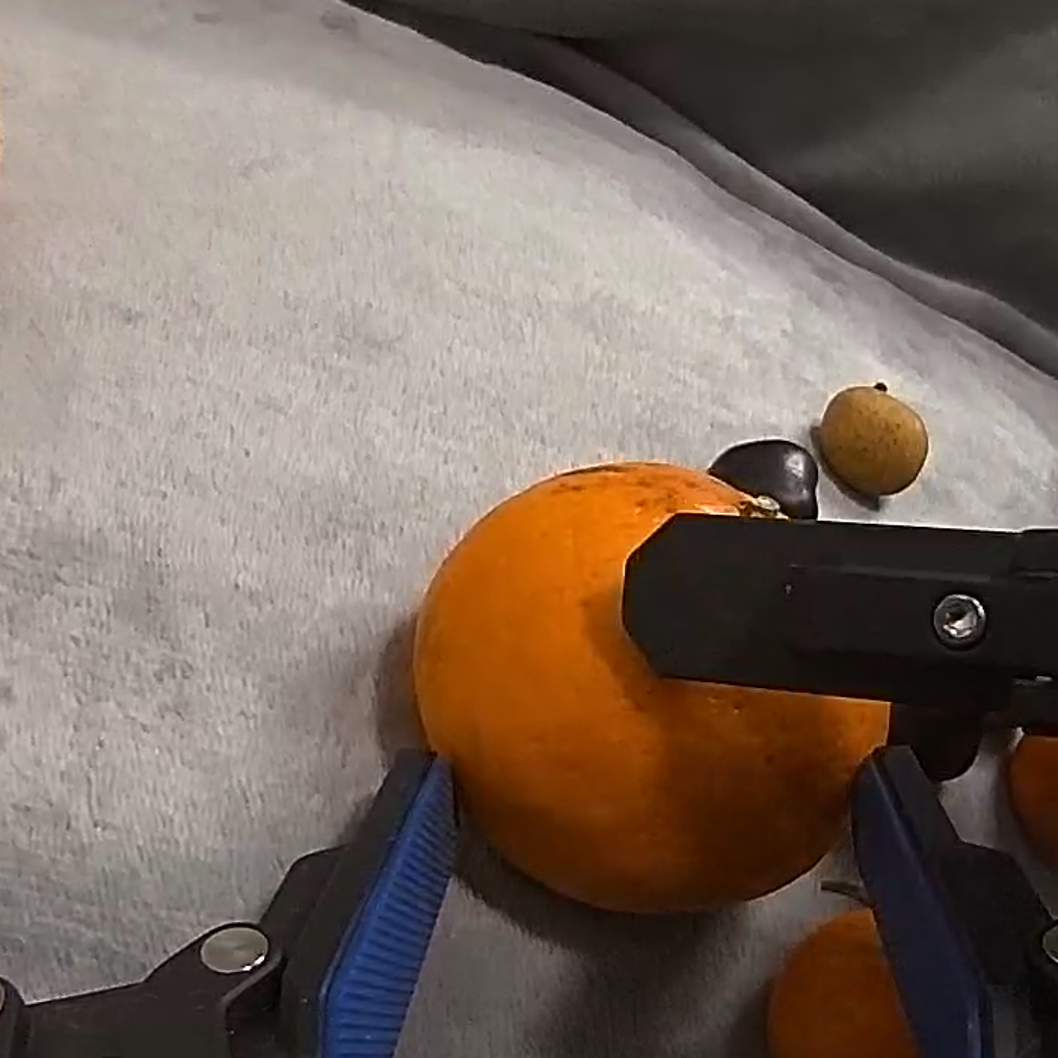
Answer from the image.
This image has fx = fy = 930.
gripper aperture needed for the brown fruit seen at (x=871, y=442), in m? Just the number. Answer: 0.03
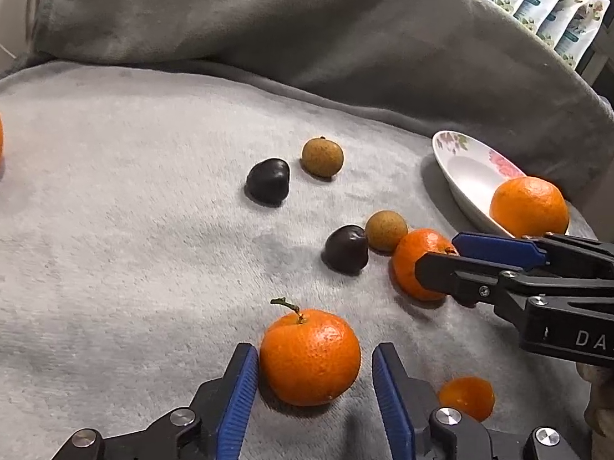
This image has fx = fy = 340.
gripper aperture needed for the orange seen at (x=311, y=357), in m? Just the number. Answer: 0.03
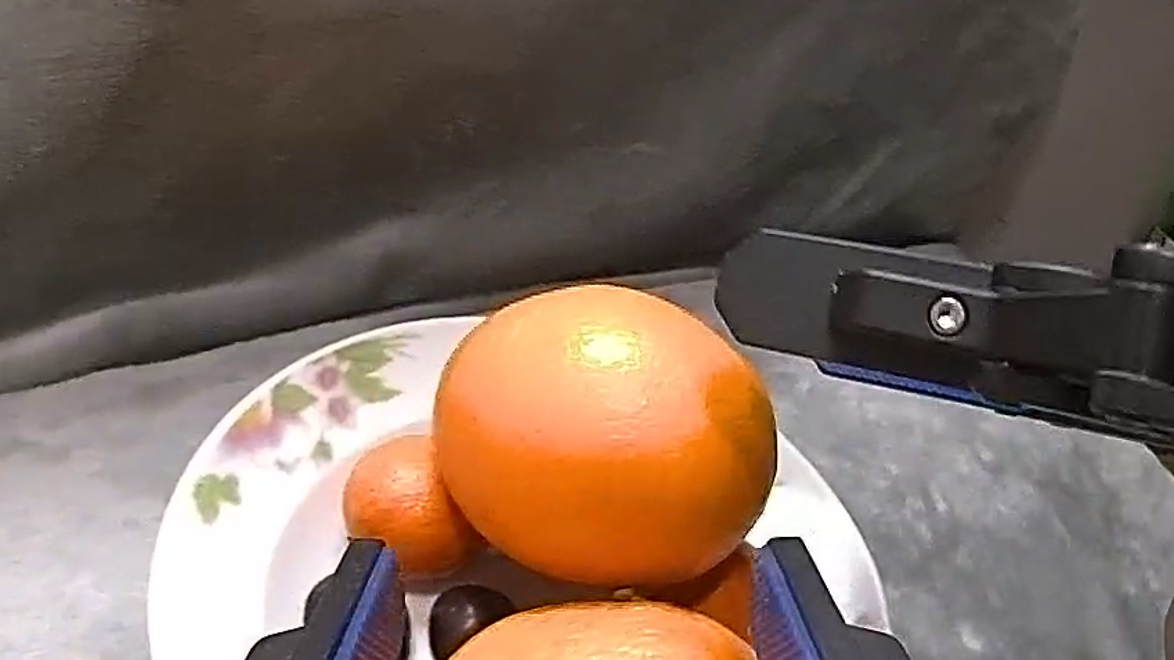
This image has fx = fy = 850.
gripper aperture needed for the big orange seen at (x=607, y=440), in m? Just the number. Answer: 0.07
